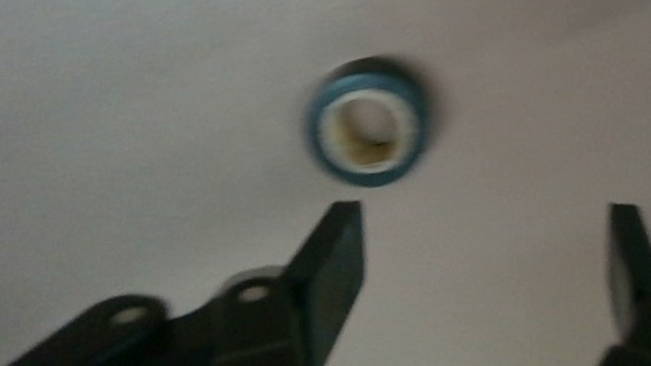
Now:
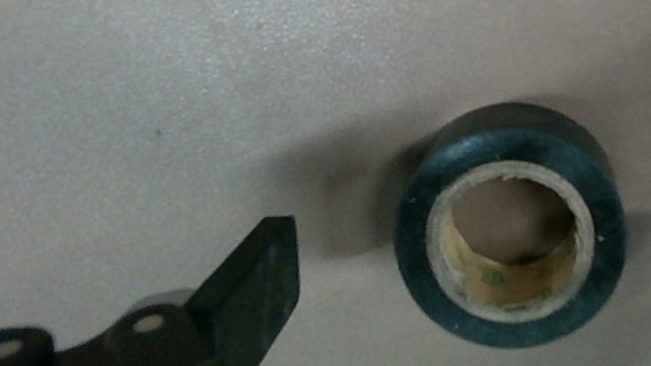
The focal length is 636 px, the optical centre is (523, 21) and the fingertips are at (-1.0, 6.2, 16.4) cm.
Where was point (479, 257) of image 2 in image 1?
[351, 139]
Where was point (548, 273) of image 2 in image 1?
[388, 148]
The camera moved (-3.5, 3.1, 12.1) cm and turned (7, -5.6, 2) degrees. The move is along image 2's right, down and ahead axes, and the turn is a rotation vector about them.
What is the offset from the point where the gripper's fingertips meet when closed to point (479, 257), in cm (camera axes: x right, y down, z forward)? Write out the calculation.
Same point in image 1: (351, 139)
Lens distortion: small
With the camera's turn undone = (351, 139) rotated by (-7, 5.6, -2) degrees = (418, 223)
Disparity in x = 418 − 479 = -61 px
Pixels from centre = 418 − 523 = -105 px
Depth = (focal length × move right − pixels from centre × move ahead) / disparity = (636 × (-3.5) − (-105) × 12.1) / (-61) = (-2226 − (-1270.5)) / (-61) = -955.5 / (-61) = 15.7 cm
Right of the camera = (x − centre x) × depth / focal length = (479 − 523) × 15.7 / 636 = -1.1 cm
Down from the camera = (y − centre y) × depth / focal length = (257 − 21) × 15.7 / 636 = 5.8 cm
Offset = (right, down, depth) − fingertips = (-1.1, 5.8, 15.7) − (-1.0, 6.2, 16.4) = (-0.1, -0.4, -0.7) cm
Would the fingertips close on that exact spot? yes
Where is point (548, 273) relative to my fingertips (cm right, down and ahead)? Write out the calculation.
Same point in image 1: (388, 148)
Lens distortion: small
With the camera's turn undone = (388, 148) rotated by (-7, 5.6, -2) degrees = (454, 232)
Disparity in x = 454 − 548 = -94 px
Pixels from centre = 454 − 523 = -69 px
Depth = (focal length × move right − pixels from centre × move ahead) / disparity = (636 × (-3.5) − (-69) × 12.1) / (-94) = (-2226 − (-834.9)) / (-94) = -1391.1 / (-94) = 14.8 cm
Right of the camera = (x − centre x) × depth / focal length = (548 − 523) × 14.8 / 636 = 0.6 cm
Down from the camera = (y − centre y) × depth / focal length = (273 − 21) × 14.8 / 636 = 5.9 cm
Offset = (right, down, depth) − fingertips = (0.6, 5.9, 14.8) − (-1.0, 6.2, 16.4) = (1.6, -0.3, -1.6) cm
Would the fingertips close on that exact spot? yes
